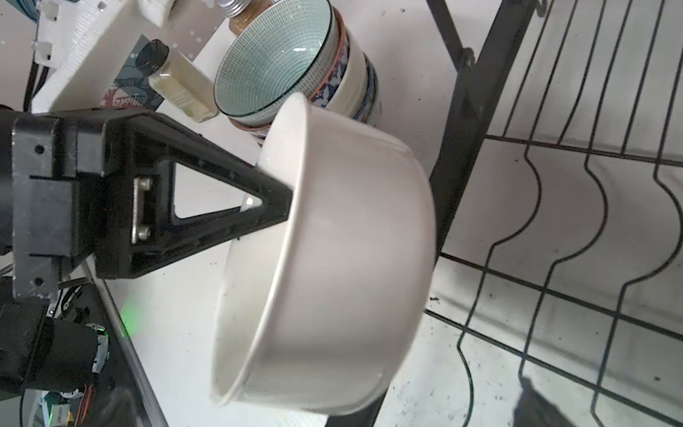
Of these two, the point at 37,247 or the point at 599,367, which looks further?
the point at 599,367

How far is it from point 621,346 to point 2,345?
0.456 meters

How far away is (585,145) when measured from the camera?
0.891ft

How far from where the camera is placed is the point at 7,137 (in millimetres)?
162

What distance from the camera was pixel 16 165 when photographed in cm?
13.8

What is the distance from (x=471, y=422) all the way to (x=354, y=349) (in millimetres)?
161

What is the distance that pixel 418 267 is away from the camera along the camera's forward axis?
14.0 centimetres

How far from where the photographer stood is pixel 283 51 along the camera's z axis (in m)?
0.349

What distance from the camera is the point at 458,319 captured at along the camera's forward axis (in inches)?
11.13

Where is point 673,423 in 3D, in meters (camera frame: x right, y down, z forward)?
(0.157, 0.092, 0.210)

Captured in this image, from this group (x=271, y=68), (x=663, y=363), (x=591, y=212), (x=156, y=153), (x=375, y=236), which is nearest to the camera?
(x=375, y=236)

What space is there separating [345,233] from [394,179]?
0.029 meters

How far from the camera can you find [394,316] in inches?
5.47

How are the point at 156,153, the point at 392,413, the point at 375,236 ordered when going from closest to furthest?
the point at 375,236, the point at 156,153, the point at 392,413

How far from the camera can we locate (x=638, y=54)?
27.6 cm

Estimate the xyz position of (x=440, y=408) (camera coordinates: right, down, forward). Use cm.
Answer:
(6.2, 11.3, 27.1)

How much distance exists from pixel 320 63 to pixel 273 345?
0.645ft

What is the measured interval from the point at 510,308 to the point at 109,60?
0.256 m

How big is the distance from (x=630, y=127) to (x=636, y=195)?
0.138 ft

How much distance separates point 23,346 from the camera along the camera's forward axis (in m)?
0.360

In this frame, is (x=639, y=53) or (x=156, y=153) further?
(x=639, y=53)

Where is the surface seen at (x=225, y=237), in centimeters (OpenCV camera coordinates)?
(-5.6, 1.0, 19.6)
